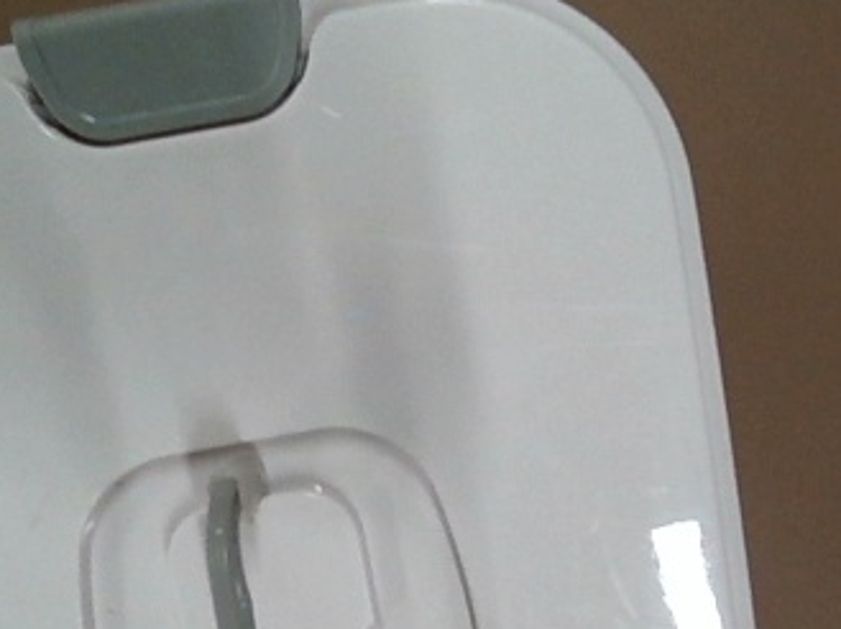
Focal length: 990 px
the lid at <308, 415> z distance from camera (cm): 23.6
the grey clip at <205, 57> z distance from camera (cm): 22.0
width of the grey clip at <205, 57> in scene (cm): 2.8
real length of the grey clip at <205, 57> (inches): 2.4
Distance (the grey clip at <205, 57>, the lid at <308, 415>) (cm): 8.4
